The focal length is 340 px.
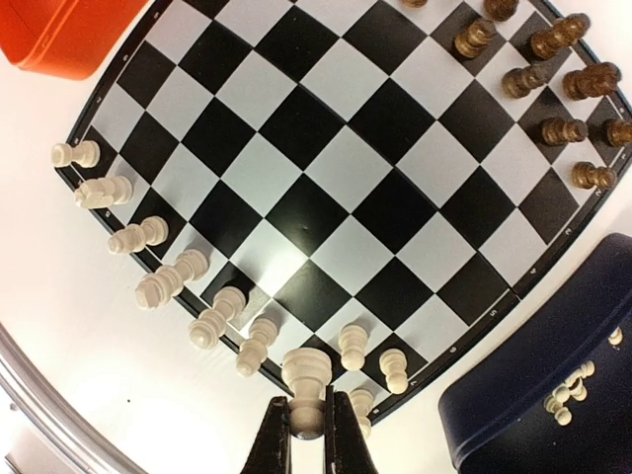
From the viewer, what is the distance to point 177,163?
6.91 inches

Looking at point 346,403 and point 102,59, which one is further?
point 102,59

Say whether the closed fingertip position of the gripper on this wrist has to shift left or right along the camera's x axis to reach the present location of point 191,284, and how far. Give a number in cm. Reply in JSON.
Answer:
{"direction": "left", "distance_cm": 6.9}

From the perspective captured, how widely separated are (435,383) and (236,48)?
23.7cm

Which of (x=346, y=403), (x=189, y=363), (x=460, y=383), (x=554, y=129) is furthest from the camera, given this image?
(x=189, y=363)

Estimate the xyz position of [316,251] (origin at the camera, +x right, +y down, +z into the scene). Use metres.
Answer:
(0.004, 0.007, 0.176)

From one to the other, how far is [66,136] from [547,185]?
0.314 metres

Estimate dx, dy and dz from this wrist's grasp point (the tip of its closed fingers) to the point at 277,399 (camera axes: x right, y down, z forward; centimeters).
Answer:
(-0.8, -0.7, -0.6)

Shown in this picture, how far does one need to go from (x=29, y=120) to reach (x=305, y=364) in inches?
11.13

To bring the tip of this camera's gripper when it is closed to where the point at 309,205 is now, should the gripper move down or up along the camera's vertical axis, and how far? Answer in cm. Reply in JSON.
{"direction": "up", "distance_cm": 6.8}

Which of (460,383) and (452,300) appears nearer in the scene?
(452,300)

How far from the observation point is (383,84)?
0.501 ft

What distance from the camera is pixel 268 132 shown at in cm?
16.6

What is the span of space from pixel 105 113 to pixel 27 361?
11.52 inches

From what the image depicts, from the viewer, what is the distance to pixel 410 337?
18.1 centimetres

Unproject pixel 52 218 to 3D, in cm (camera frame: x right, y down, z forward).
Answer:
(-20.2, -1.5, 21.5)

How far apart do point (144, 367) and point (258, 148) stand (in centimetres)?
19.1

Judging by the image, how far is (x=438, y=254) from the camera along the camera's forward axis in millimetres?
168

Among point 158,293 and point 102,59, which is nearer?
point 158,293

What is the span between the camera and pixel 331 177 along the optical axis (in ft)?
0.546

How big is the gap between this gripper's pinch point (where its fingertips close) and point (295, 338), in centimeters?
9.7

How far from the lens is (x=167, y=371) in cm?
22.9

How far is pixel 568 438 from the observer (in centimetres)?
19.9

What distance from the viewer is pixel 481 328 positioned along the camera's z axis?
17.5 centimetres

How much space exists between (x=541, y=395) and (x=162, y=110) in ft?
0.845

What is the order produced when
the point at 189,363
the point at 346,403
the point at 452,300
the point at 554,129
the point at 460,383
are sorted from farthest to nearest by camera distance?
the point at 189,363 → the point at 460,383 → the point at 452,300 → the point at 554,129 → the point at 346,403

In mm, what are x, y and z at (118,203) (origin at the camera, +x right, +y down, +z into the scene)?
(-112, -20, 178)
